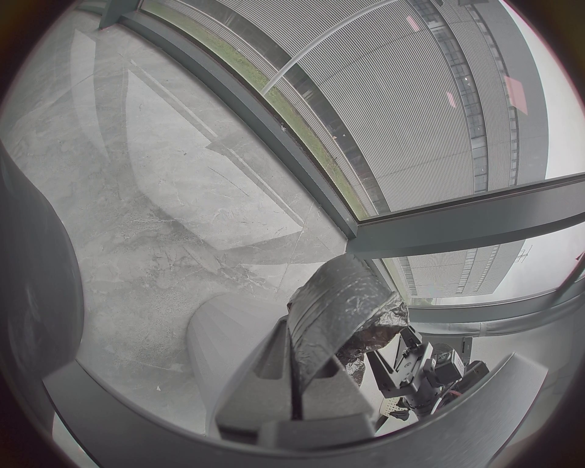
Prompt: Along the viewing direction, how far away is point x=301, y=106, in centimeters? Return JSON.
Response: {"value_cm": 35.4}

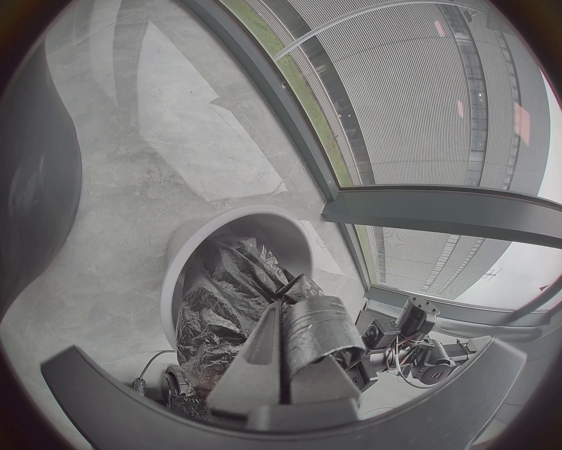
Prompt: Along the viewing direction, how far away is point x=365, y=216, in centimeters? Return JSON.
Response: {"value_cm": 49.4}

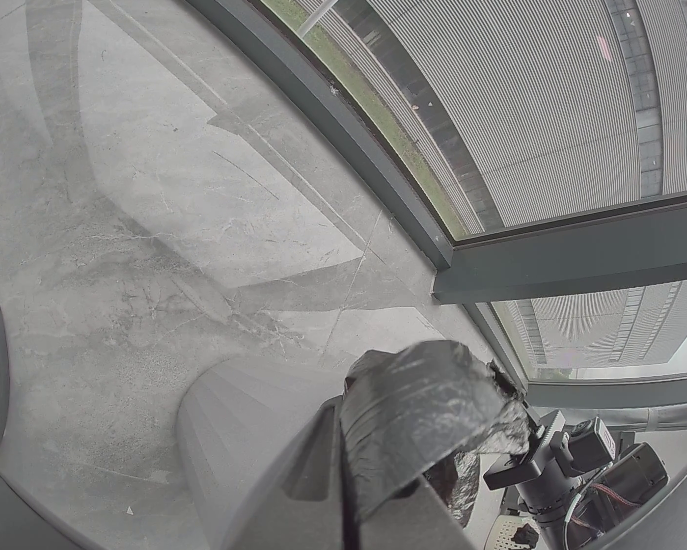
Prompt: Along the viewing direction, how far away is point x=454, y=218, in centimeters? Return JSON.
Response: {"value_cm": 57.4}

